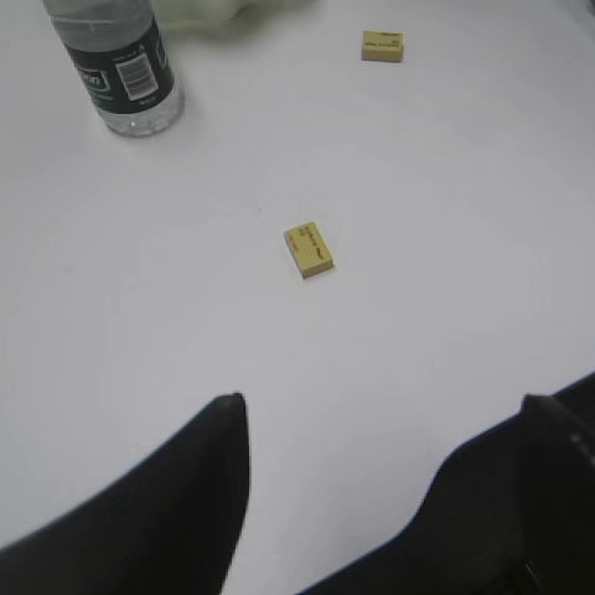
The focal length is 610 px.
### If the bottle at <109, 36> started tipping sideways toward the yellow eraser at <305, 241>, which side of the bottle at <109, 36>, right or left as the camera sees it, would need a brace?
right

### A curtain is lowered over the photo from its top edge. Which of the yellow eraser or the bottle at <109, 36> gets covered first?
the bottle

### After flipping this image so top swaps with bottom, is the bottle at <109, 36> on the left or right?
left

